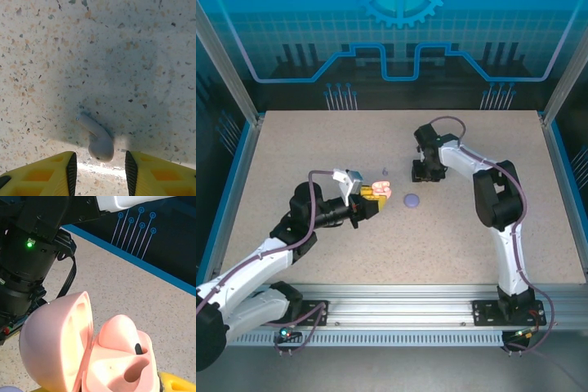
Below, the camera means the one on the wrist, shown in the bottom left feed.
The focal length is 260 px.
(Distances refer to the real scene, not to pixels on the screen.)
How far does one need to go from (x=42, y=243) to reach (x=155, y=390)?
0.733ft

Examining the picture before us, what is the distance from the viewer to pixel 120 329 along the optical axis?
85 mm

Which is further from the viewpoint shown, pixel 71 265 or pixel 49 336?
pixel 71 265

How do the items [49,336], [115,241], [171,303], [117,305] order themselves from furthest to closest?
1. [115,241]
2. [171,303]
3. [117,305]
4. [49,336]

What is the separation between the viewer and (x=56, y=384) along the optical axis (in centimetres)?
6.3

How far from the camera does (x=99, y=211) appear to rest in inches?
9.21

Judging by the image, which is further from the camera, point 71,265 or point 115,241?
point 115,241

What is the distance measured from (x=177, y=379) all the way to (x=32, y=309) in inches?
11.06

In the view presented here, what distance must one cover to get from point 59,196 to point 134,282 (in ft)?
1.508

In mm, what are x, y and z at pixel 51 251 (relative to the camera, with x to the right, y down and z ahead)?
(-47, -43, 275)

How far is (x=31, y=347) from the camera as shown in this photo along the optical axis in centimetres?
6.5

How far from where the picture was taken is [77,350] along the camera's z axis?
74 mm

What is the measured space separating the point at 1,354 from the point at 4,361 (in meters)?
0.012

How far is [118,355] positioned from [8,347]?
14.12 inches

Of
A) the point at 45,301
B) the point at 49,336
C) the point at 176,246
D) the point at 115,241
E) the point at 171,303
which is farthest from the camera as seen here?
the point at 115,241

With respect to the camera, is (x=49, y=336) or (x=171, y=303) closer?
(x=49, y=336)

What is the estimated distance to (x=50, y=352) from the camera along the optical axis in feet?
0.203

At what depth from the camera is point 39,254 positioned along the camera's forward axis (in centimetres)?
27.1

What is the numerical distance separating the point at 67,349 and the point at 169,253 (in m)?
0.726

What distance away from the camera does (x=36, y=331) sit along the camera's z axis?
0.218ft

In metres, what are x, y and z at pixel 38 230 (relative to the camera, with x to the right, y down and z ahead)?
(-0.054, -0.058, 0.243)

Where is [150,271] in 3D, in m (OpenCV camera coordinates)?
(0.154, -0.063, 0.752)

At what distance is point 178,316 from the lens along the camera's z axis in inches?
23.06
